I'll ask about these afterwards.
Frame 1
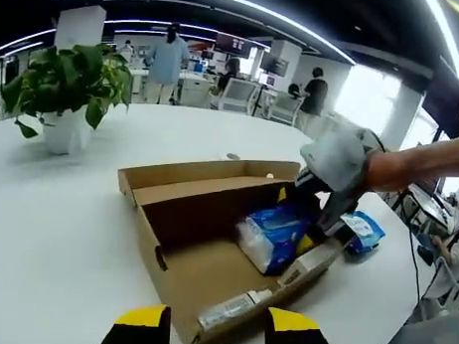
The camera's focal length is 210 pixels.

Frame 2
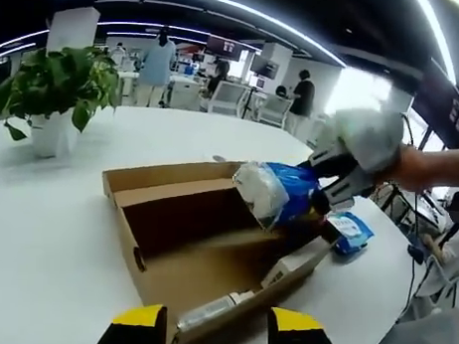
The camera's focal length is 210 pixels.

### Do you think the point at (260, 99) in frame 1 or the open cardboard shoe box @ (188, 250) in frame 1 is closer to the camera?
the open cardboard shoe box @ (188, 250) in frame 1

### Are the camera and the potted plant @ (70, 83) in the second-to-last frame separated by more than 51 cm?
no

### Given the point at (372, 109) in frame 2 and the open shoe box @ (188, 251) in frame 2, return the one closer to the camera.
the point at (372, 109) in frame 2

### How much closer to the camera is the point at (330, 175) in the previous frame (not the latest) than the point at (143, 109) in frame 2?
68.1 cm

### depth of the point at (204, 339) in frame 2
17.8 cm

